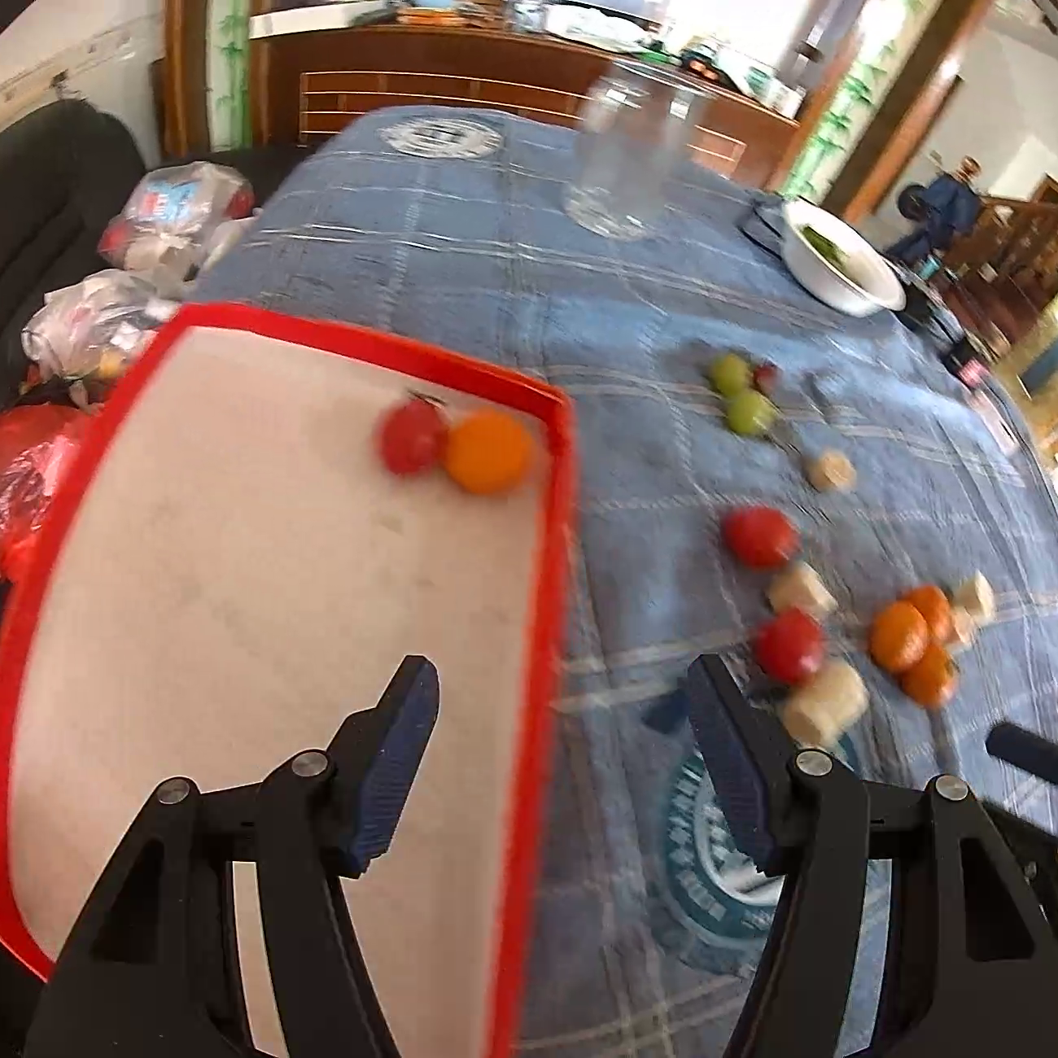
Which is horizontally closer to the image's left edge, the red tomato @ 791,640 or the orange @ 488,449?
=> the orange
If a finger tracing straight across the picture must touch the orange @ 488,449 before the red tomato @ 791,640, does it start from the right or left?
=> left
